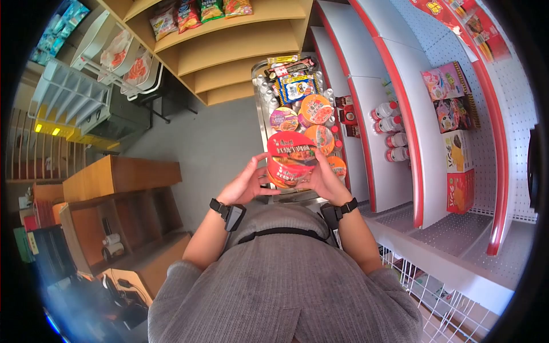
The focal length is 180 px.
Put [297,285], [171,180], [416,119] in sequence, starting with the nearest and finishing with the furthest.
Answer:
1. [297,285]
2. [416,119]
3. [171,180]

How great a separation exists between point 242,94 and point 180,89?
1.996 feet

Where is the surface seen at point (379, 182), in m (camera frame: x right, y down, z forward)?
(0.493, 0.063, 0.713)

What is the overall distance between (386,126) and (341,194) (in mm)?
477

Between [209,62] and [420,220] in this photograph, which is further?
[209,62]

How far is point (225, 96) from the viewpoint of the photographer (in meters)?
1.557

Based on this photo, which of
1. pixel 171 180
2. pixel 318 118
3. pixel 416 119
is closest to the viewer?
pixel 416 119

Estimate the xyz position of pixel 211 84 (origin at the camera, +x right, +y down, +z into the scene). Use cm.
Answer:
(-52.8, -71.0, 130.4)

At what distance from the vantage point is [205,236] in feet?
1.254

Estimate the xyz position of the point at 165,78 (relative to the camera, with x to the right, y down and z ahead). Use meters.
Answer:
(-0.805, -0.671, 0.998)

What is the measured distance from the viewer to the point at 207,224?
0.396 meters

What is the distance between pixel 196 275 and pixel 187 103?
5.275 ft

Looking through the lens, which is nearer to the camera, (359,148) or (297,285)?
(297,285)

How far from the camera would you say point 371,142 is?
2.380ft

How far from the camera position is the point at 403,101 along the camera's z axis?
419 mm

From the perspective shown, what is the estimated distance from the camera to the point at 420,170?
409mm

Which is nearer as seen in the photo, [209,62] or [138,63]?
[138,63]

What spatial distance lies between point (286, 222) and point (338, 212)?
14.2 centimetres

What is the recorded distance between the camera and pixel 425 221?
0.395 m

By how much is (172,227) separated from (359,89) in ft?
5.765

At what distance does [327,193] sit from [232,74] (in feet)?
4.479

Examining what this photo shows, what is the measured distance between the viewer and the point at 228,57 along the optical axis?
1135 mm

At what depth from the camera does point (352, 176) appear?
1.016 m
